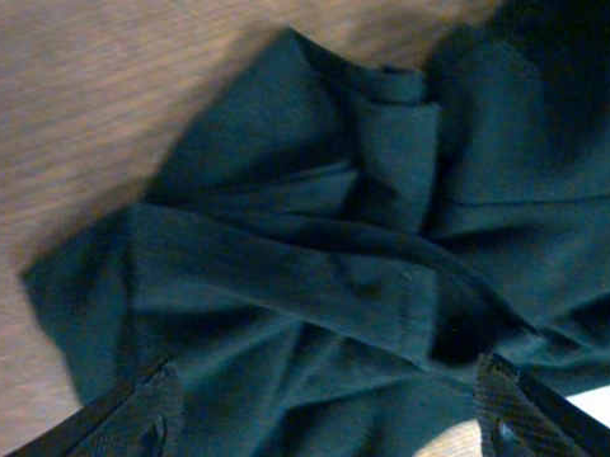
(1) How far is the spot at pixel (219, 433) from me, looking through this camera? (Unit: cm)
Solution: about 15.9 centimeters
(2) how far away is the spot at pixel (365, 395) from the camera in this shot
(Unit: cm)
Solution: about 18.4 centimeters
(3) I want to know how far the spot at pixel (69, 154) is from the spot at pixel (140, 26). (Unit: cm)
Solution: about 6.6 centimeters
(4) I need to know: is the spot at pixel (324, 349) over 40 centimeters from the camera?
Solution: no
